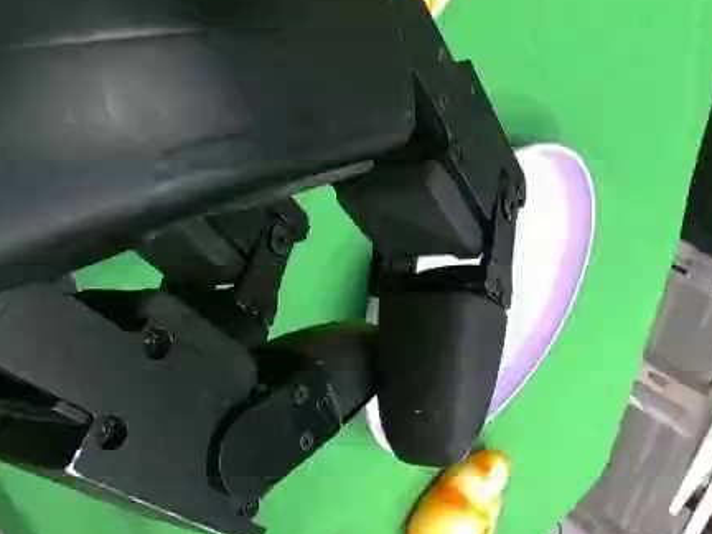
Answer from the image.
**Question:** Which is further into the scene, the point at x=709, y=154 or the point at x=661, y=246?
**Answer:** The point at x=709, y=154

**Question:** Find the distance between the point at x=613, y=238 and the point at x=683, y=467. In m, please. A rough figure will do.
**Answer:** 1.29 metres

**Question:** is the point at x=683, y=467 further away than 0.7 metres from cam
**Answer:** Yep

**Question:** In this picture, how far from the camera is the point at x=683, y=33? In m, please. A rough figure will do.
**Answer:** 0.43 metres

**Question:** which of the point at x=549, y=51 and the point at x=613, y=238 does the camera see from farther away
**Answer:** The point at x=613, y=238

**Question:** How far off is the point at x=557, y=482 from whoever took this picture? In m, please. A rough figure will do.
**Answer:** 0.70 metres

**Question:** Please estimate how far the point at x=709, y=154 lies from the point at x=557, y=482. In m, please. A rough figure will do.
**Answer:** 0.61 metres

